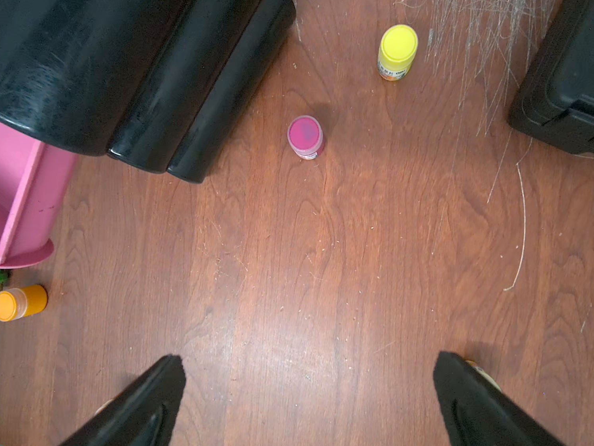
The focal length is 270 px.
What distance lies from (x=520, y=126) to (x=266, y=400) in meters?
0.357

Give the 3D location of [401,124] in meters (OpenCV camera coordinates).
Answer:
(0.108, -0.094, 0.265)

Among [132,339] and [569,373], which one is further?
[132,339]

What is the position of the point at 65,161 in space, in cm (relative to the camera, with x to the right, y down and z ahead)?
(-14.3, -3.6, 17.4)

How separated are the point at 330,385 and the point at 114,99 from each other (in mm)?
294

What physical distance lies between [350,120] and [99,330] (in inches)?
14.63

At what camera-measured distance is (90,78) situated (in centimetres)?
15.3

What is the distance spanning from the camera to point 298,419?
0.287 m

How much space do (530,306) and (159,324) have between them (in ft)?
1.283

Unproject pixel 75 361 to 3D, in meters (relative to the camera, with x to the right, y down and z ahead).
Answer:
(-0.267, 0.156, 0.341)

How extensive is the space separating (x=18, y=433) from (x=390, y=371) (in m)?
0.463

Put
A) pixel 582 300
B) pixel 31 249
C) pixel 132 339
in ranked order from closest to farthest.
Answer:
pixel 31 249 < pixel 582 300 < pixel 132 339

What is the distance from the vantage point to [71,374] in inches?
13.45

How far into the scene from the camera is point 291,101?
0.289 metres

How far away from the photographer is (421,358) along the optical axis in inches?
10.26

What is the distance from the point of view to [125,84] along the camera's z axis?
6.71 inches

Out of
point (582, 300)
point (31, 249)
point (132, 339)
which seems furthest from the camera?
point (132, 339)

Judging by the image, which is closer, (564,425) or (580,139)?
(580,139)

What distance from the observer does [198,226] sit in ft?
1.023

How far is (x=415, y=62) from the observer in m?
0.263

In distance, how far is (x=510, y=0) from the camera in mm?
246

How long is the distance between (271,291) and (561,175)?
30.3 cm
